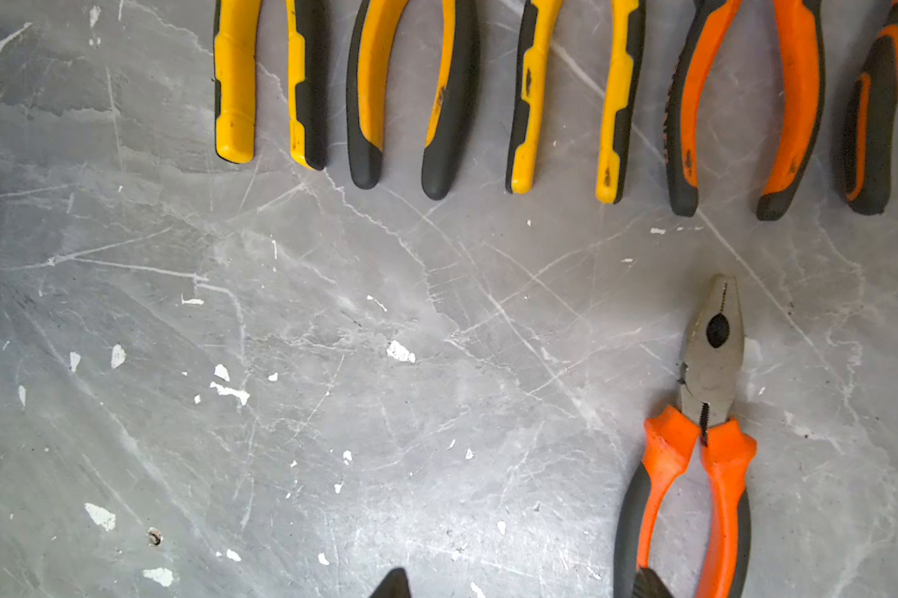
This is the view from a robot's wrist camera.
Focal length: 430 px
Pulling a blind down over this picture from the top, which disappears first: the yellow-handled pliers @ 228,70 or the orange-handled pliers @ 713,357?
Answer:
The yellow-handled pliers
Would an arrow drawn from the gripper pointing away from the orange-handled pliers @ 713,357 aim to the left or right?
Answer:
Left
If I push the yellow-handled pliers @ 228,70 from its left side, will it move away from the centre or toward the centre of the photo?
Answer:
Toward the centre
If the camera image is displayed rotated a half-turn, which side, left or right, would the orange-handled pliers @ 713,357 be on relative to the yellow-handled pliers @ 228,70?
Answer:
Left
